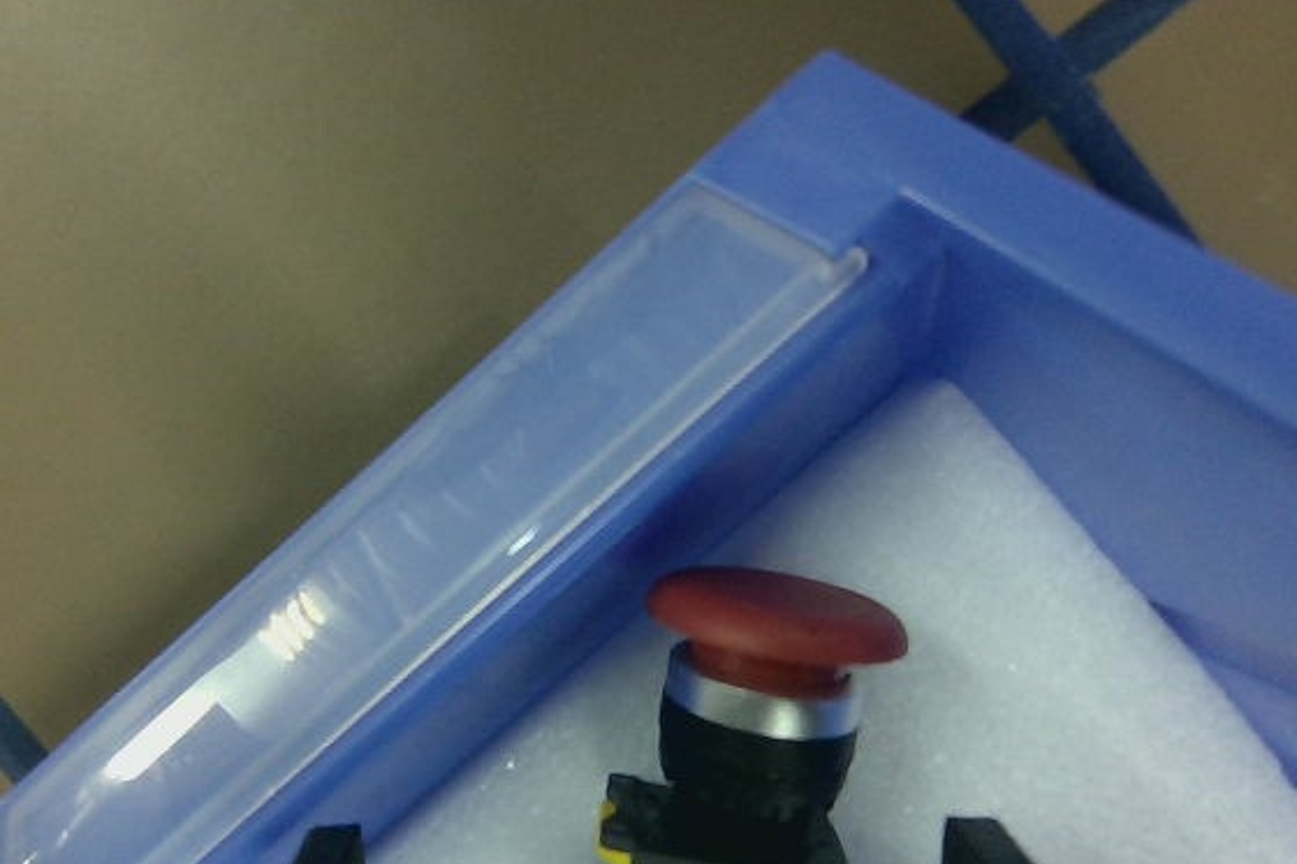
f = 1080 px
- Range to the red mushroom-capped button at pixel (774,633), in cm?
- roughly 15.2 cm
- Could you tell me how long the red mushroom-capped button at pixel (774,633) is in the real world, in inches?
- roughly 1.4 in
